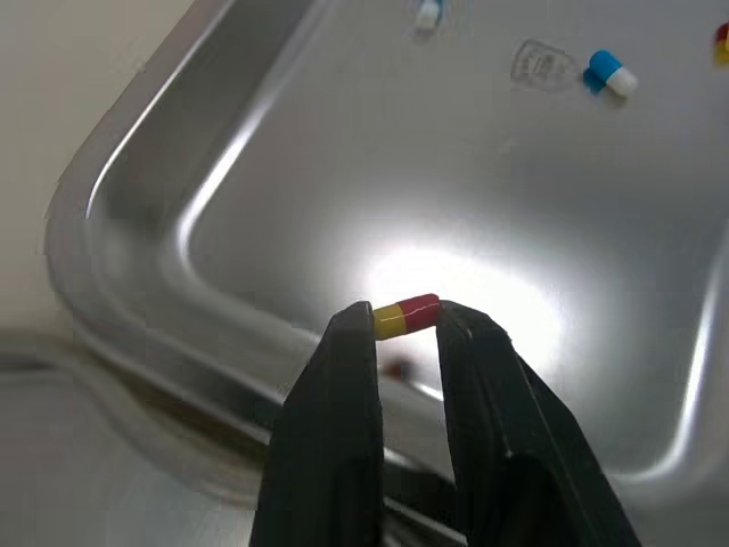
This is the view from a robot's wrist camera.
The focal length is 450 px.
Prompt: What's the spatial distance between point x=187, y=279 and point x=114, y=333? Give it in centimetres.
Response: About 3.2 cm.

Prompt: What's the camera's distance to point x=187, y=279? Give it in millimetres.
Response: Depth: 141 mm.

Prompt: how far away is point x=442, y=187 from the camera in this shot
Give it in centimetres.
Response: It's roughly 15.2 cm from the lens.

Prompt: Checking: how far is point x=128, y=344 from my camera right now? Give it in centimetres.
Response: That's 11.2 cm.

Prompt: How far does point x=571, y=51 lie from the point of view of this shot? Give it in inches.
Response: About 6.8 in from the camera.

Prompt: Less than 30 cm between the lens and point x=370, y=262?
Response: yep

